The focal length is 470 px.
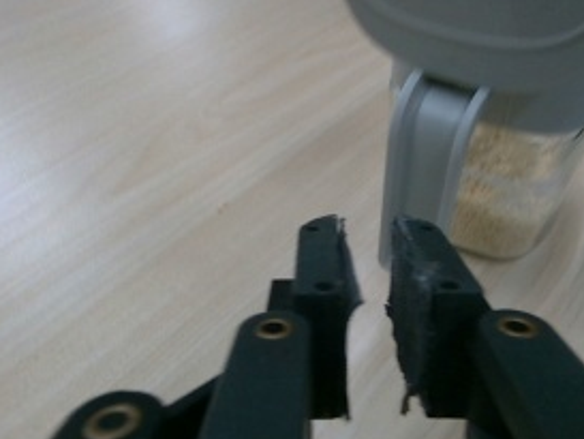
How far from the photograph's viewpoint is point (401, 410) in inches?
6.04

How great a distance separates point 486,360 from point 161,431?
0.150ft

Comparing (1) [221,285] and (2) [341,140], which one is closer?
(1) [221,285]

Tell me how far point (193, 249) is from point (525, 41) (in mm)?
158

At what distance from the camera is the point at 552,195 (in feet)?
0.548

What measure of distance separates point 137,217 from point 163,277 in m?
0.043

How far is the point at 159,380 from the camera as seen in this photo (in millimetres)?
175

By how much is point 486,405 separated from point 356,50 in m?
0.297

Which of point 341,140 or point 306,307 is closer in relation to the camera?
point 306,307

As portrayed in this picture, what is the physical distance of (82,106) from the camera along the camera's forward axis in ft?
1.014

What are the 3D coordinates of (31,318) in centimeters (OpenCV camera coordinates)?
(-10.7, 4.1, 20.0)

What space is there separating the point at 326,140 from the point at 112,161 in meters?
0.120

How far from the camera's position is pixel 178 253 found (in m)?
0.215

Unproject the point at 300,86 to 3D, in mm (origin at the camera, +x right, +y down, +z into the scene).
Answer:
(6, -86, 301)

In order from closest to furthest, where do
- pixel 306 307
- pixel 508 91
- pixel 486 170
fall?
pixel 306 307, pixel 508 91, pixel 486 170

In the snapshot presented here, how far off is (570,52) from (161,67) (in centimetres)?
28.3

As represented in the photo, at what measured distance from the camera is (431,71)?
0.425 ft

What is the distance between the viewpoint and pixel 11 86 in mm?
336

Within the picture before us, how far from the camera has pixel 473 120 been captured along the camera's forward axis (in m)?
0.119

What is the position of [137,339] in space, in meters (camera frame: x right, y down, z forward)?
(-0.060, 0.047, 0.187)

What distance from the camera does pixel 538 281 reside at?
184 mm

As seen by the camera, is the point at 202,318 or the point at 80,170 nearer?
the point at 202,318

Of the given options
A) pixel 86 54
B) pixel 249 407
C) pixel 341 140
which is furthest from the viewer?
pixel 86 54
